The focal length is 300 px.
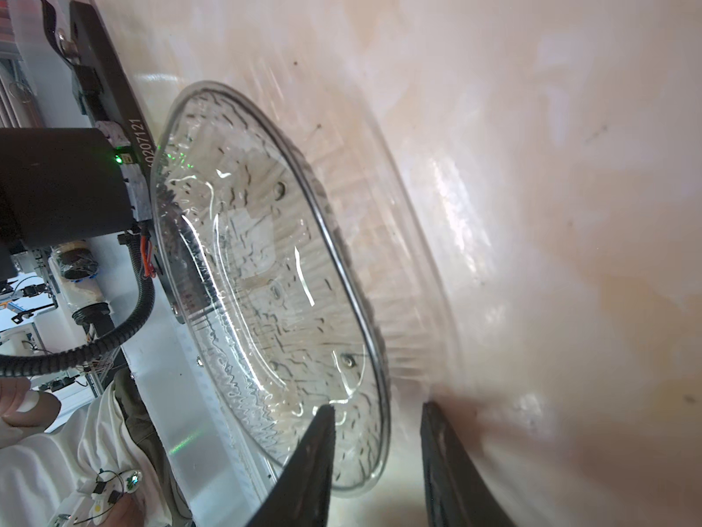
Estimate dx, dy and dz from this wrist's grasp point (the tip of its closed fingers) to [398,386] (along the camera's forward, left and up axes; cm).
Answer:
(0.9, -0.9, 0.6)

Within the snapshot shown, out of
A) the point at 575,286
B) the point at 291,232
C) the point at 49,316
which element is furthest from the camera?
the point at 49,316

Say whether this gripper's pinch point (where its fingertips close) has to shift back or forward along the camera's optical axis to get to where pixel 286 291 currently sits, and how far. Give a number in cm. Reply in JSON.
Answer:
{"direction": "forward", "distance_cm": 3.3}

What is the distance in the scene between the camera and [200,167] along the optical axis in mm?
142

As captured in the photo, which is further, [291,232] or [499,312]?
[291,232]

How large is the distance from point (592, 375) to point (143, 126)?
24.7cm

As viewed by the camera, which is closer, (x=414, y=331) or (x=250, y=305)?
(x=414, y=331)

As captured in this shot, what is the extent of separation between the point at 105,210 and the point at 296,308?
144 mm

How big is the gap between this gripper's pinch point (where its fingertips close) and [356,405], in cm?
2.3

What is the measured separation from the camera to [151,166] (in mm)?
191

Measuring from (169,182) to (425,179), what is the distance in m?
0.16

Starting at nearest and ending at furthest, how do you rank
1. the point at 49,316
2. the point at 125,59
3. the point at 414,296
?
the point at 414,296, the point at 125,59, the point at 49,316

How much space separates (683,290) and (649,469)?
0.129 ft

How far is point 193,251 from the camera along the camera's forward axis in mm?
181

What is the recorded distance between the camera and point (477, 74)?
0.06 meters

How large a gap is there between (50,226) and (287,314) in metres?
0.15

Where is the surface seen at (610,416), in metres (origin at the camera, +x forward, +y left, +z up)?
(0.061, -0.057, -0.031)

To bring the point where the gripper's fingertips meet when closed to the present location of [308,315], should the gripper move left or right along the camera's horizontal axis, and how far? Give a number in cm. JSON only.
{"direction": "left", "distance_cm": 2.5}

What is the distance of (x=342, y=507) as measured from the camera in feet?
0.54

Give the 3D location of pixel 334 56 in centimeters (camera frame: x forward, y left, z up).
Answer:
(8.0, 0.4, 5.3)

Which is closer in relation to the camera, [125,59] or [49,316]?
[125,59]

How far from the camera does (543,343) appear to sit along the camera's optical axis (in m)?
0.07

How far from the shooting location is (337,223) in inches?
3.93

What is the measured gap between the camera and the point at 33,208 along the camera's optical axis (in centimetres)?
16.8

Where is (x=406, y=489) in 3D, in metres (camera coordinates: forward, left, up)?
(0.120, -0.023, -0.085)

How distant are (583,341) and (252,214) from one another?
0.12 metres

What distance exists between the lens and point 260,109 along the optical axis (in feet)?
0.35
